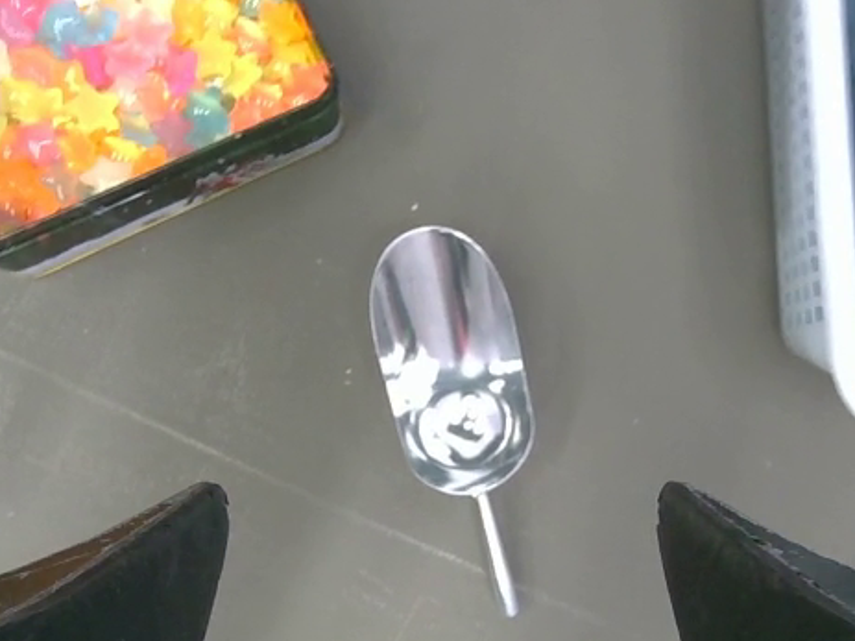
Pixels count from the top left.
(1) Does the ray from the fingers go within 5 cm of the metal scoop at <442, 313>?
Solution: No
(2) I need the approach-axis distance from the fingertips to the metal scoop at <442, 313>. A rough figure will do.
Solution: 14 cm
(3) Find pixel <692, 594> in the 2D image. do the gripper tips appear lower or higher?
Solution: Higher
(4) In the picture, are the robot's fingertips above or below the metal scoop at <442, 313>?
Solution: Below
